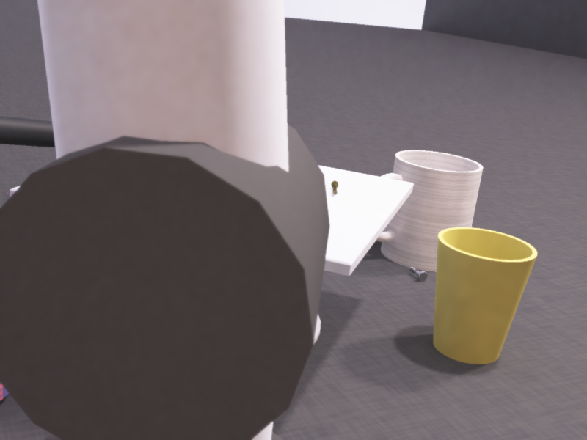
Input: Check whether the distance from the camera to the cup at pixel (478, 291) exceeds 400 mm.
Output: yes
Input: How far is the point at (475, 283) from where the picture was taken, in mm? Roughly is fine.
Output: 497 mm
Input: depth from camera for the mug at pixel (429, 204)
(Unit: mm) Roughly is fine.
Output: 672 mm
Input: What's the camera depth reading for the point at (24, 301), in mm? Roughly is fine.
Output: 223 mm
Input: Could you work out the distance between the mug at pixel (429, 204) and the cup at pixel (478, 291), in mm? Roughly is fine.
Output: 185 mm
